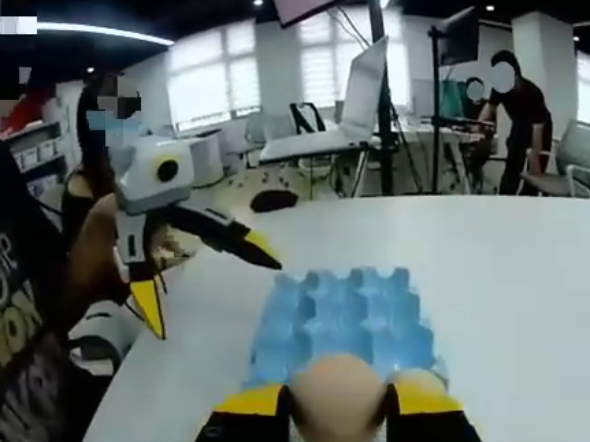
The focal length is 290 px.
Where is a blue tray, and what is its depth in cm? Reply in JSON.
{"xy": [340, 309], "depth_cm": 25.9}
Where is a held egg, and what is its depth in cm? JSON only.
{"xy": [337, 412], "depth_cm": 8.9}
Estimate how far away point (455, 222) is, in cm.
47.9
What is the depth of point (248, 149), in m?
3.69
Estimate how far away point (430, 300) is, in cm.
30.3
